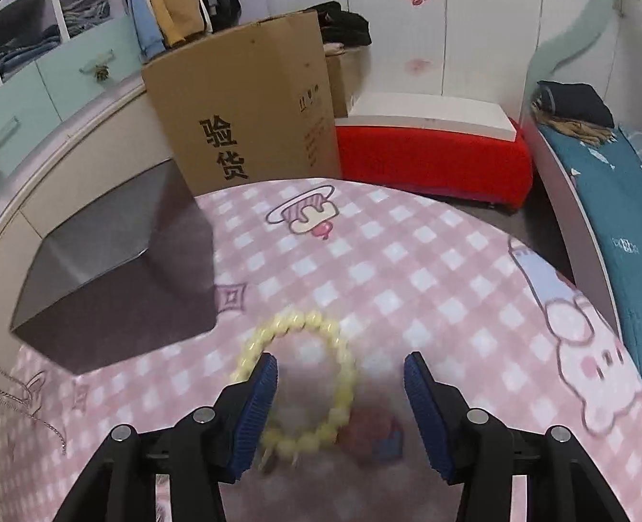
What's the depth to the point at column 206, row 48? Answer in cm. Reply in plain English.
The range from the camera to the point at column 206, row 48 is 52.7cm.
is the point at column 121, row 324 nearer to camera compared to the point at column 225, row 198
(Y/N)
Y.
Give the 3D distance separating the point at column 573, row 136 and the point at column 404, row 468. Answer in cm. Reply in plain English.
The actual distance between the point at column 573, row 136 and the point at column 404, row 468 is close to 123.2cm.
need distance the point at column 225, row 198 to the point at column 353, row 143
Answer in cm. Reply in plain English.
Measured point to point, the point at column 225, row 198 and the point at column 353, row 143 are 93.1cm apart.
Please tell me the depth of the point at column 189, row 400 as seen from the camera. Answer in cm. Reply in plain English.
The estimated depth of the point at column 189, row 400 from the camera is 13.4cm.
